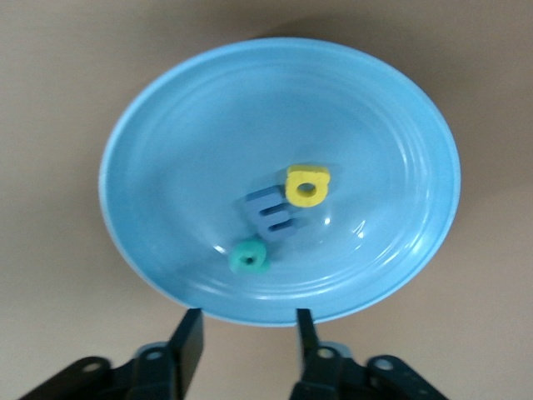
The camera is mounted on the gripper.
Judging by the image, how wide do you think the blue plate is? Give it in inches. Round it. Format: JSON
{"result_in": 7}
